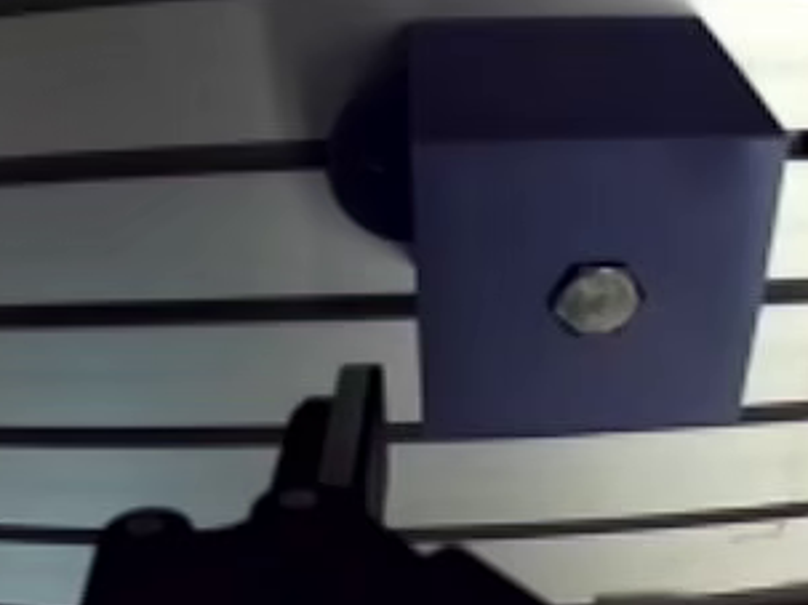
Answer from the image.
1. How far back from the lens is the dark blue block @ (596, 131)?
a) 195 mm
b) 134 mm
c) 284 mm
a
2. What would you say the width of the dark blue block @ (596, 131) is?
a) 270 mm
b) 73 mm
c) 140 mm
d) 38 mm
b
